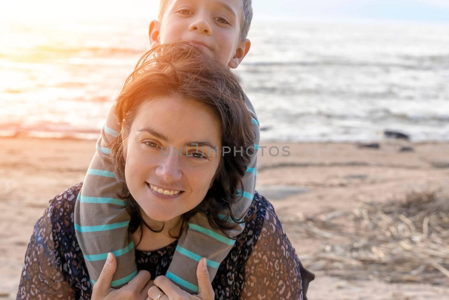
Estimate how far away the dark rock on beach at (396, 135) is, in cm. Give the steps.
Edge pixels: (383, 133), (410, 136)
True span ≈ 27.1 cm
Span in the image = √((410 − 383)² + (136 − 133)²) = 27 px
Focal length ≈ 950 px
Distance = focal length × true span ÷ span in the image = 950 × 27.1 ÷ 27 = 953.5 cm
